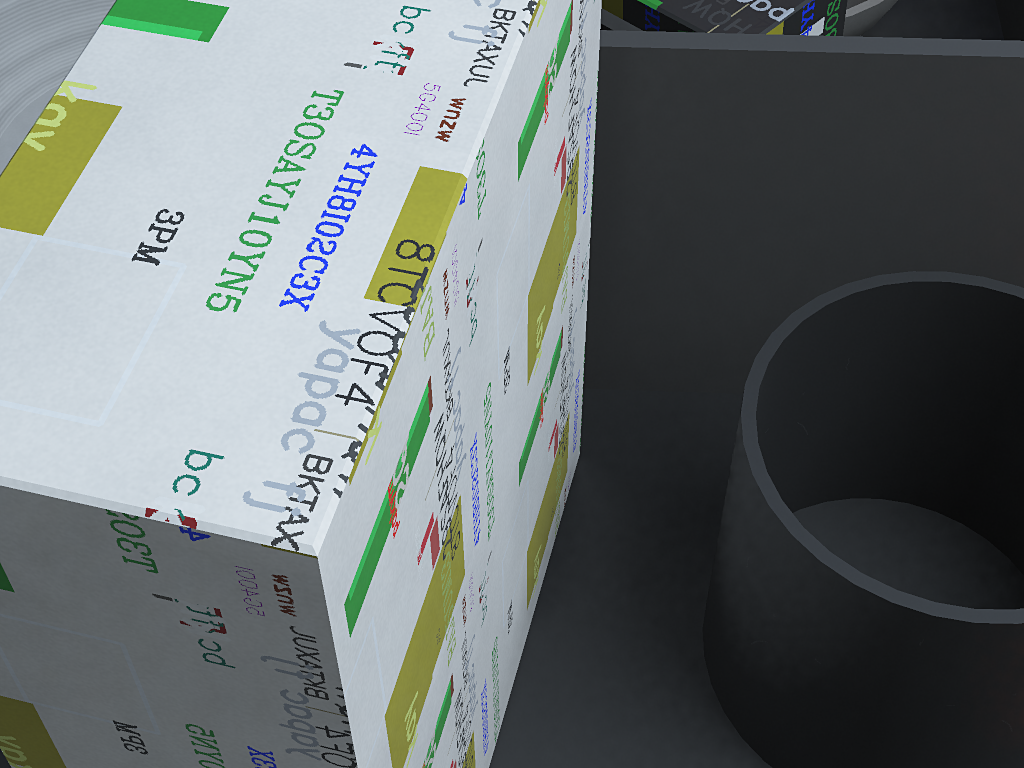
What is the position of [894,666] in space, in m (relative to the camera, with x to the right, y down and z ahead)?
(0.075, 0.055, 0.308)

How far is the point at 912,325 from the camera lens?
1.159ft

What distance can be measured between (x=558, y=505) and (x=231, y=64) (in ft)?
0.622

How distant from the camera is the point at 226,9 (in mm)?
241

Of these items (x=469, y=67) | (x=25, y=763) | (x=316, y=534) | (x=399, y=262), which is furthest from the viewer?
(x=25, y=763)

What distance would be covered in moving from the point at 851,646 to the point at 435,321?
13.6 cm

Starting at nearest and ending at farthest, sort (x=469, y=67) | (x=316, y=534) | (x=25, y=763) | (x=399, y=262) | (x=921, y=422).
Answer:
(x=316, y=534)
(x=399, y=262)
(x=469, y=67)
(x=25, y=763)
(x=921, y=422)

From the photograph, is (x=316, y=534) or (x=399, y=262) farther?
(x=399, y=262)

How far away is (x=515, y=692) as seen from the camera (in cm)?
37.8

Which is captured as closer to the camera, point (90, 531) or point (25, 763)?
point (90, 531)

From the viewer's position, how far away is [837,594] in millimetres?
301

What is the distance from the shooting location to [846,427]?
382 millimetres

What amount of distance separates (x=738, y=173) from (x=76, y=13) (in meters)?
0.258

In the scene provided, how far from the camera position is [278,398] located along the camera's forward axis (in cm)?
19.3

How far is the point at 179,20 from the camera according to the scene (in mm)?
239

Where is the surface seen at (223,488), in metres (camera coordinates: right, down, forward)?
(-0.034, 0.012, 0.185)

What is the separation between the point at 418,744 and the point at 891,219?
0.605ft

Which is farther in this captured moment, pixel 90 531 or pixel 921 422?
pixel 921 422

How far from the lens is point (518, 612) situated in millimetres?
362

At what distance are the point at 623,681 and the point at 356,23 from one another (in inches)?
7.72

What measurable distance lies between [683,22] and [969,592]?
0.530ft

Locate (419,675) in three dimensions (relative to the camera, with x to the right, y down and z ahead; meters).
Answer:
(-0.015, 0.048, 0.257)

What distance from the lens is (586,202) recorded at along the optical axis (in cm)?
33.9
